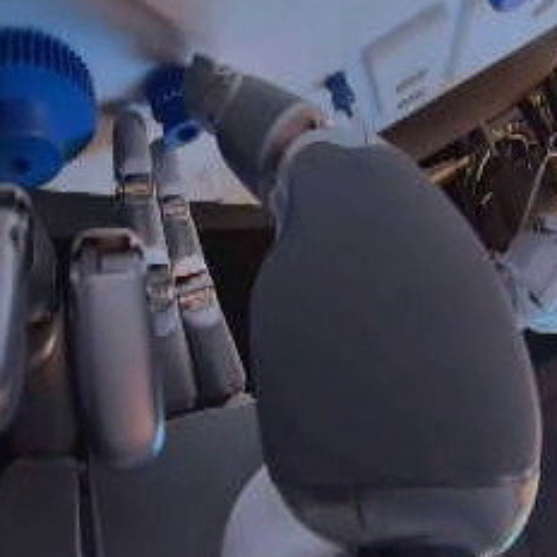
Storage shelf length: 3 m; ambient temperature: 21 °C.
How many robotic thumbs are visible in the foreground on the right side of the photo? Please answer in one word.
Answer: One
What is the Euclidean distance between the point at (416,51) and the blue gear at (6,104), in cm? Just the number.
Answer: 19.8
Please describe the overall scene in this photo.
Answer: The photo shows a close view of a grey robotic hand with jointed fingers reaching toward a pale surface. Blue plastic parts, including a toothed gear, rest near the fingertips. A tangle of thin items is visible in a dark area at the right edge.
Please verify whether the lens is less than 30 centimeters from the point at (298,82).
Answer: Yes
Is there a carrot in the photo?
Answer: No, there is no carrot in the photo.
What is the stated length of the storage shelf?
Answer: The stated length of the storage shelf is 3 m.
